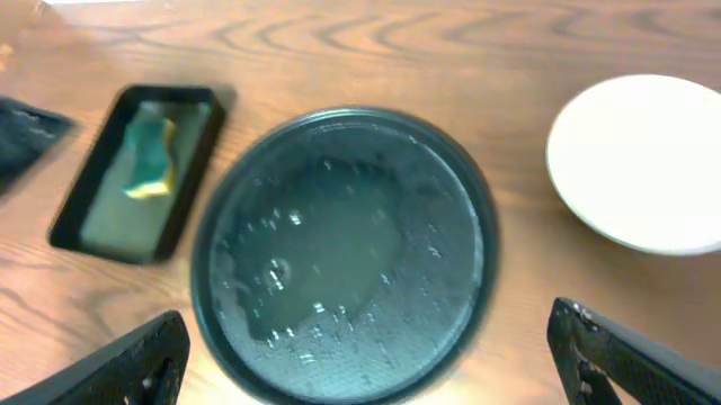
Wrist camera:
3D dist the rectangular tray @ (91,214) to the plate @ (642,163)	0.717m
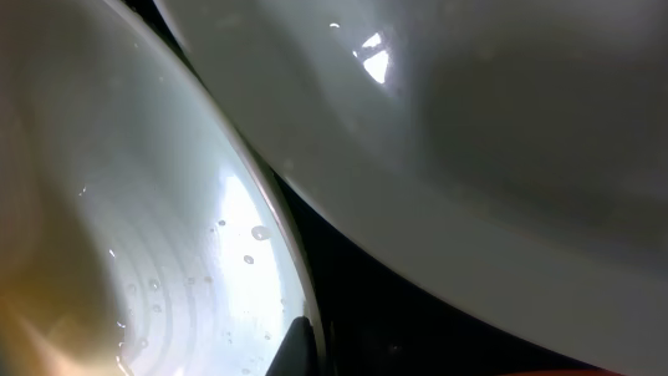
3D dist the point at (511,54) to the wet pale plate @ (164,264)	0.088m
